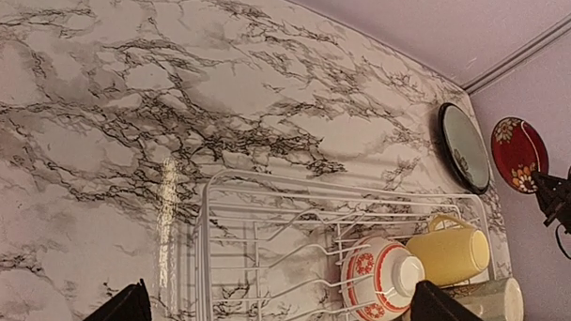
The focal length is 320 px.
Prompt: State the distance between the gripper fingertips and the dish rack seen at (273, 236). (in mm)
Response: ~225 mm.

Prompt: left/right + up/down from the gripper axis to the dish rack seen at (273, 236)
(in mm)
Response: 4 mm to the left, 133 mm down.

